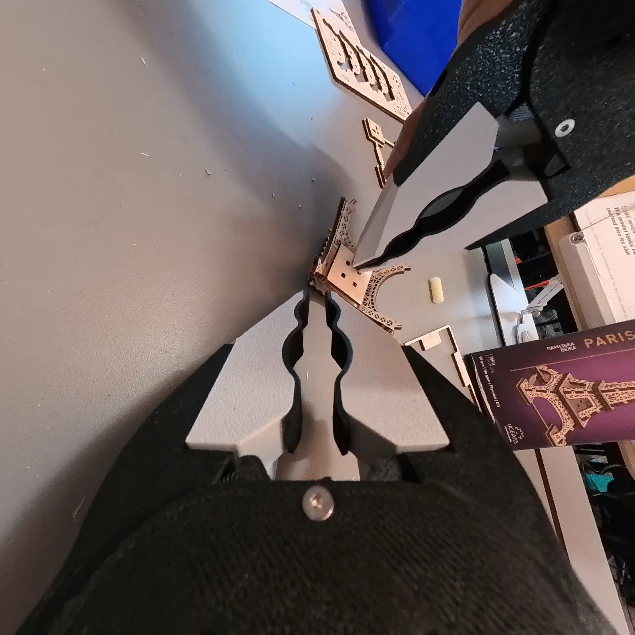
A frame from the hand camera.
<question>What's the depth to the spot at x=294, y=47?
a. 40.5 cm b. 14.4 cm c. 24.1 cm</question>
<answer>c</answer>
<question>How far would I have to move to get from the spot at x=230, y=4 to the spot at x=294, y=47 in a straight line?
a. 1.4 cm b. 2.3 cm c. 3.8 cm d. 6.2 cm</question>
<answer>d</answer>
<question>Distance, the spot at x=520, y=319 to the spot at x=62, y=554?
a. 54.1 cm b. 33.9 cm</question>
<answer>a</answer>
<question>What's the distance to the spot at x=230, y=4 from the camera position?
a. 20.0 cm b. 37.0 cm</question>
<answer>a</answer>
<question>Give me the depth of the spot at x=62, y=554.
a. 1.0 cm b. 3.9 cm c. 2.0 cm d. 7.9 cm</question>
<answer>d</answer>
